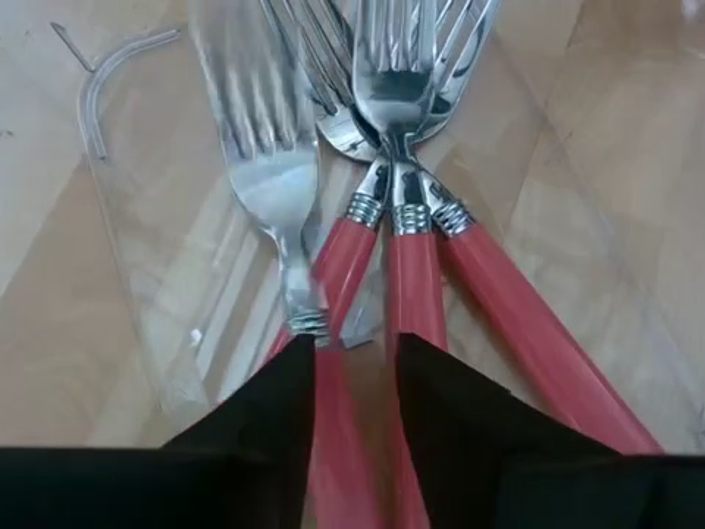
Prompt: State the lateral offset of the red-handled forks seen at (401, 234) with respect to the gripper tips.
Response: Right by 0.6 inches

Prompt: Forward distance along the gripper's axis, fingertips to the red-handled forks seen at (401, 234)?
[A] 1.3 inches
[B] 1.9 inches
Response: [A]

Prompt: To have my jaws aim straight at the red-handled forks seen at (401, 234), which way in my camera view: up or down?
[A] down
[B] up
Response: [B]

